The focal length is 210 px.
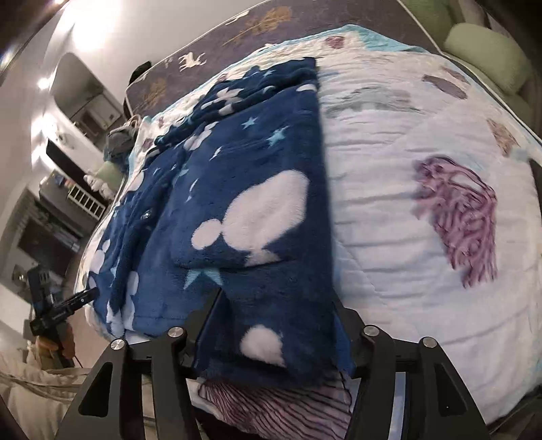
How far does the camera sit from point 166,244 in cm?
18.3

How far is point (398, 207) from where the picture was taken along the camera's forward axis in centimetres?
11.4

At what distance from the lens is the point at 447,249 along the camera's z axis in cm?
9.0

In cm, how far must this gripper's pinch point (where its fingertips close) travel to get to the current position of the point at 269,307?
2.9

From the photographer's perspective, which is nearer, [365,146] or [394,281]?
[394,281]

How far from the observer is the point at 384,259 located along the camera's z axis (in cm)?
10.4

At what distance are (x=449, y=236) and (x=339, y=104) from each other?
0.193 meters

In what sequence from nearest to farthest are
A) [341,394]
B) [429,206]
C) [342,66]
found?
1. [341,394]
2. [429,206]
3. [342,66]

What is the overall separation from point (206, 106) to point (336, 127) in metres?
0.273

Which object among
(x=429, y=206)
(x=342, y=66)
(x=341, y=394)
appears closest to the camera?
(x=341, y=394)

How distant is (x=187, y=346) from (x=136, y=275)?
0.169m

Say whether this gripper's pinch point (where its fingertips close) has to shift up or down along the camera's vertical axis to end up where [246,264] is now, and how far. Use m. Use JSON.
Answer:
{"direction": "up", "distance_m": 0.021}

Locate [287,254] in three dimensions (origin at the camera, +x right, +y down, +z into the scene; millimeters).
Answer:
(8, 9, 110)

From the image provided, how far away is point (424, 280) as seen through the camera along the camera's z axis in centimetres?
8.9

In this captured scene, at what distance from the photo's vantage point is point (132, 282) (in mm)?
190

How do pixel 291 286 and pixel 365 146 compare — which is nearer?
pixel 291 286

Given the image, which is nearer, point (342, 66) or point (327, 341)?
point (327, 341)

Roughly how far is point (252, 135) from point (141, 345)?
0.218 m

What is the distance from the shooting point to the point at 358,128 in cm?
16.5

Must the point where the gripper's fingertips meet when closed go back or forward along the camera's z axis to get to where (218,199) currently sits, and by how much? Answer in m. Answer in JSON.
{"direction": "forward", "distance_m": 0.037}

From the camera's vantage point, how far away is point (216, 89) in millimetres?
363

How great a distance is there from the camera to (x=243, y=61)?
0.740 m

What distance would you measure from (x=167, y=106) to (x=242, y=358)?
1537 millimetres

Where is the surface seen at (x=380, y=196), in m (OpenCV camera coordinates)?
(0.071, -0.027, 0.123)

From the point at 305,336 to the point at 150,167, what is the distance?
0.439 metres

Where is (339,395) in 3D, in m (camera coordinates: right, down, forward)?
(0.035, 0.082, 0.083)

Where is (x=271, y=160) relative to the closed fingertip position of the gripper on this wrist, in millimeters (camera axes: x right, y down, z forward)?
(-2, -98, 27)
